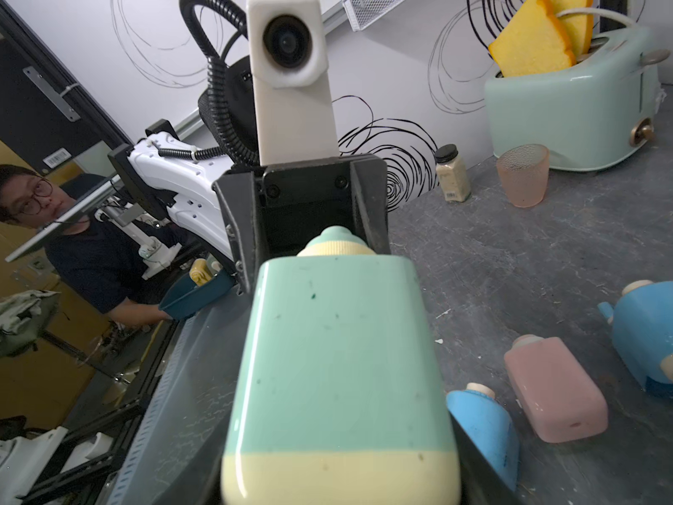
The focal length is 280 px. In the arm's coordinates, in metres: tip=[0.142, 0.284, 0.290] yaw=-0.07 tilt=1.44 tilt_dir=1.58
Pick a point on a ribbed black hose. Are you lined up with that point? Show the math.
Ribbed black hose: at (218, 111)
Where the gripper would land if lowered straight down: (339, 412)
Offset right in the image ≈ -0.052 m
Offset up in the image ≈ 0.176 m
Image right, in the arm's axes = (cos(yaw), sin(yaw)) = (cos(-0.07), sin(-0.07)) = (0.998, -0.070)
Image up, in the arm's axes = (-sin(yaw), cos(yaw)) = (0.070, 0.998)
Move = offset right × image right + offset up × image up = -0.052 × (0.998, -0.070) + 0.176 × (0.070, 0.998) = (-0.040, 0.179) m
Target = tip + move = (0.142, 0.284) + (-0.040, 0.179) = (0.102, 0.463) m
Length of the move = √((-0.040)² + 0.179²) = 0.183 m
Lined up (within 0.02 m)? 0.183 ≥ 0.02, so no
